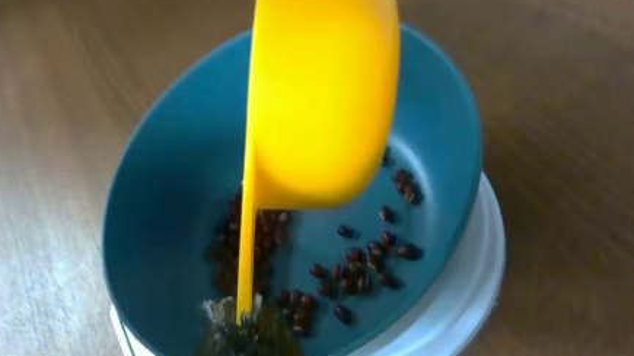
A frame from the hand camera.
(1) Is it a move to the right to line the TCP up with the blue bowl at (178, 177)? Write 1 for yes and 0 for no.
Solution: 0
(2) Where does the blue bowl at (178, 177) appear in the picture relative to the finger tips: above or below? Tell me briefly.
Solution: In the picture, the blue bowl at (178, 177) is above the finger tips.
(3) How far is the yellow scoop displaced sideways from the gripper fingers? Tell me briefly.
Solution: Approximately 15 mm right.
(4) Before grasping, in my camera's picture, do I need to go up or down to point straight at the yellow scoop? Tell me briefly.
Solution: In the picture, up.
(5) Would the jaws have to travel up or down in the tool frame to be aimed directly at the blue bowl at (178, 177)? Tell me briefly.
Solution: Shift down.
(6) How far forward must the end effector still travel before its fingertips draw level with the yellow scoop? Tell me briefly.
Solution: It's 27 mm.
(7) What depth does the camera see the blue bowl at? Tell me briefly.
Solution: It's 262 mm away.
